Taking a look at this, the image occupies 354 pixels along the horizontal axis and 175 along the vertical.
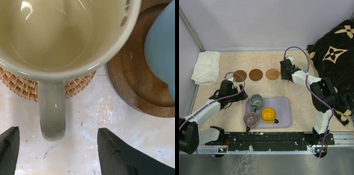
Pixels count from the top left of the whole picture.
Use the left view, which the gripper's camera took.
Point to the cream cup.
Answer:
(47,19)

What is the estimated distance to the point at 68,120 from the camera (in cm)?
20.4

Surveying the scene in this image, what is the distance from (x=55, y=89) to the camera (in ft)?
0.364

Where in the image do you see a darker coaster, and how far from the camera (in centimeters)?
[133, 85], 20.3 centimeters

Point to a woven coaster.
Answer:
(24, 85)

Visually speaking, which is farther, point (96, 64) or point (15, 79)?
point (15, 79)

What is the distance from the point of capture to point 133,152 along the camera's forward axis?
0.321 feet

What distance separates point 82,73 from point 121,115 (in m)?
0.118

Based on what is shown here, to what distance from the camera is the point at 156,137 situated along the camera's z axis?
0.722 ft

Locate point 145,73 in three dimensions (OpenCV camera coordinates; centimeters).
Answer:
(5.0, -1.2, 20.5)

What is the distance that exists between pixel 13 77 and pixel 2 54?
3.79 inches

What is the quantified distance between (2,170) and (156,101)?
0.151 meters

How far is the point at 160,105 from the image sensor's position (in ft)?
0.684

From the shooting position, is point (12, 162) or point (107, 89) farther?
point (107, 89)

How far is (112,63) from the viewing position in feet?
0.651

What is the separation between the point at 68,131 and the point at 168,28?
0.117 meters

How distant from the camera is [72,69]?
4.11 inches

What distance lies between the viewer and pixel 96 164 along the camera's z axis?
0.210 meters

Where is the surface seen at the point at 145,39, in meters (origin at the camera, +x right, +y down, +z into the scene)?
(0.050, -0.041, 0.203)

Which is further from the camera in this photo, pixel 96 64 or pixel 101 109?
pixel 101 109
